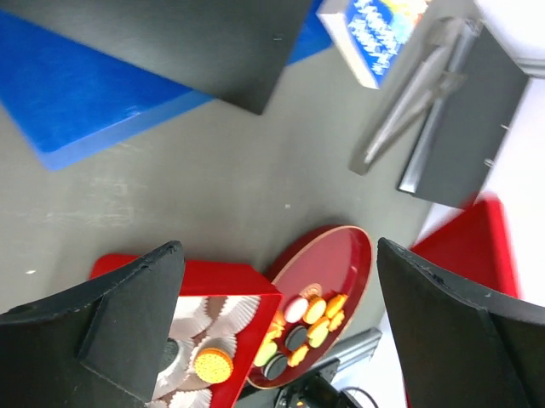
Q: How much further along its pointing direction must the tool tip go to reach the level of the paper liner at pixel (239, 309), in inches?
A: Roughly 3 in ahead of the tips.
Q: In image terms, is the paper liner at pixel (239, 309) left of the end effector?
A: yes
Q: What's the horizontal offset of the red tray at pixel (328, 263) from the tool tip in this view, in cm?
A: Roughly 8 cm right.
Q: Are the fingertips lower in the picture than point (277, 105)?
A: Yes.
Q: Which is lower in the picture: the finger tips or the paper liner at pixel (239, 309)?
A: The paper liner at pixel (239, 309) is lower in the picture.
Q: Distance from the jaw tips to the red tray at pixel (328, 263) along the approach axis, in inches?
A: Still 8 in.
